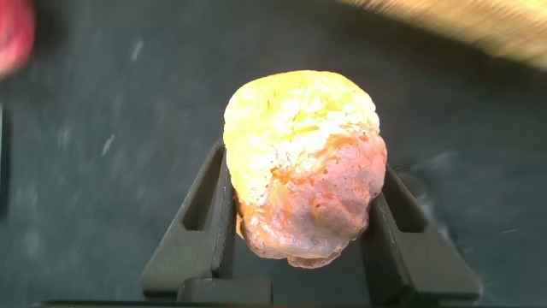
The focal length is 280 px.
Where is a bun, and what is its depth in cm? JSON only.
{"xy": [304, 154], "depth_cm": 7.5}
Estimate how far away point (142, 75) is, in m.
0.18
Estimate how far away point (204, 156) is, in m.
0.20
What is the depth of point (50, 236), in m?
0.23
